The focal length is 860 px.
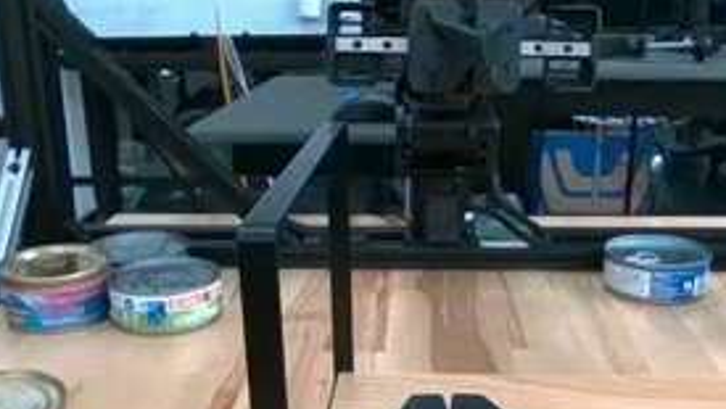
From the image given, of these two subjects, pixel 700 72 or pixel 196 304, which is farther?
pixel 700 72

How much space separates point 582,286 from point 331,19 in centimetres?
30.8

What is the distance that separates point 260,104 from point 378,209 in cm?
49.2

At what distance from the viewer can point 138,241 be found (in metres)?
0.719

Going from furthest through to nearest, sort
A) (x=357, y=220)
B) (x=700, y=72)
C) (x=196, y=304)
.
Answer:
(x=700, y=72), (x=357, y=220), (x=196, y=304)

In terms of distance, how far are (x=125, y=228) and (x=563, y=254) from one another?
0.413 meters

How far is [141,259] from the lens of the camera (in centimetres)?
67.9

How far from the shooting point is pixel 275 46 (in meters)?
3.226

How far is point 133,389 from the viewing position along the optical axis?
53.9 cm

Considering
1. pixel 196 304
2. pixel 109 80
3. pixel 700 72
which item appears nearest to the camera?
pixel 196 304

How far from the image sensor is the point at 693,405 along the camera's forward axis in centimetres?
41.4

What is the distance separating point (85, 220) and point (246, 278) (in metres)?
0.649

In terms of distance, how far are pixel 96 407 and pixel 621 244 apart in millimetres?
443

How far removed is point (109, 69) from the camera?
758 millimetres

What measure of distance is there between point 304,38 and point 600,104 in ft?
7.539

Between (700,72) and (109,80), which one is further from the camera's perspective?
(700,72)

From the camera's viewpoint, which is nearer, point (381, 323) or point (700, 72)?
point (381, 323)

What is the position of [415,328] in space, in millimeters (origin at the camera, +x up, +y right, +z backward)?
(-93, 39, -633)

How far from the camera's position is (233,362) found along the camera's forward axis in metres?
0.579

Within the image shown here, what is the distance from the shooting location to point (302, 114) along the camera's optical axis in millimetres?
1215

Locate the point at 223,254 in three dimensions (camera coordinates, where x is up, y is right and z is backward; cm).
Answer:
(-4.7, -12.7, -78.3)

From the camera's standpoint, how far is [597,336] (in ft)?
2.006

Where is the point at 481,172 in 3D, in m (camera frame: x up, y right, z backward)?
(0.026, 0.104, -0.757)
